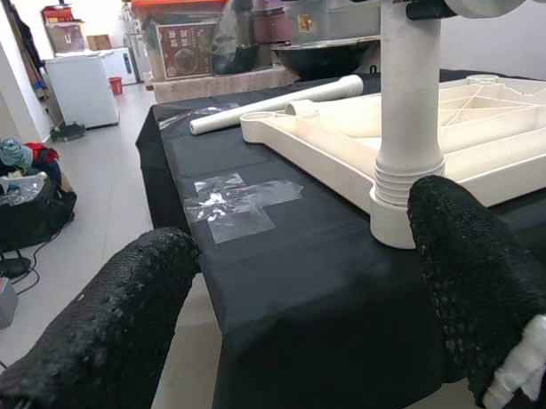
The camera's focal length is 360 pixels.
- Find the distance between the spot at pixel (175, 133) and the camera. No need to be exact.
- About 64 cm from the camera.
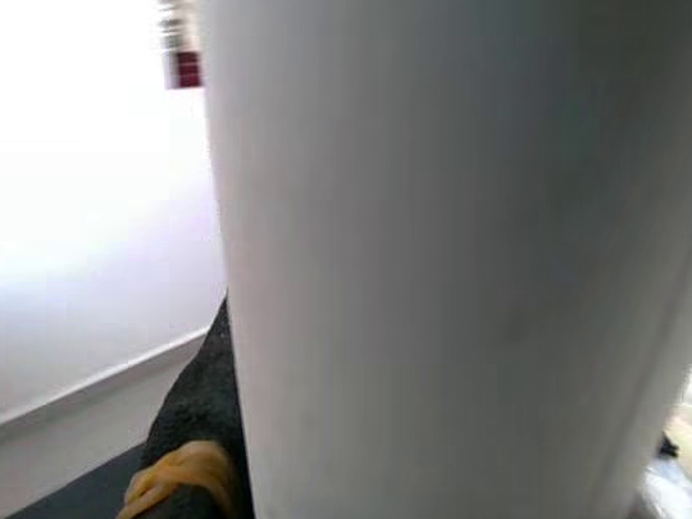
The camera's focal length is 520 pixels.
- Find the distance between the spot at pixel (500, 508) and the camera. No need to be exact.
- About 6 cm from the camera.
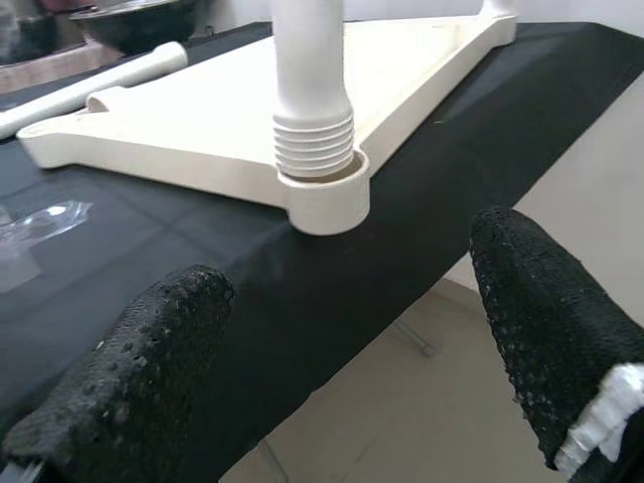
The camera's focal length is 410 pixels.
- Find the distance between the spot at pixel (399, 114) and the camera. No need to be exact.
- About 32 cm from the camera.
